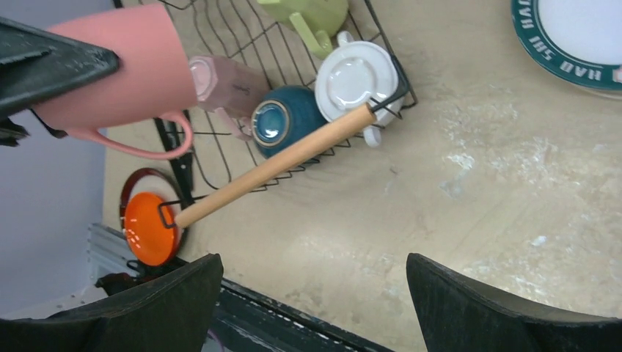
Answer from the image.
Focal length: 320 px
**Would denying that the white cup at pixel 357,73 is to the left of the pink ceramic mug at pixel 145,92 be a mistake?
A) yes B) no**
B)

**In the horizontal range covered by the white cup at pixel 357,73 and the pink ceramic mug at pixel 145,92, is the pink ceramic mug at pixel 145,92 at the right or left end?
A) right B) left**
B)

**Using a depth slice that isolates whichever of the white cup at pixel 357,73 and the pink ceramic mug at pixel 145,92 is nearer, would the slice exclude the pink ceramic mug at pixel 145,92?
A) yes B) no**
B)

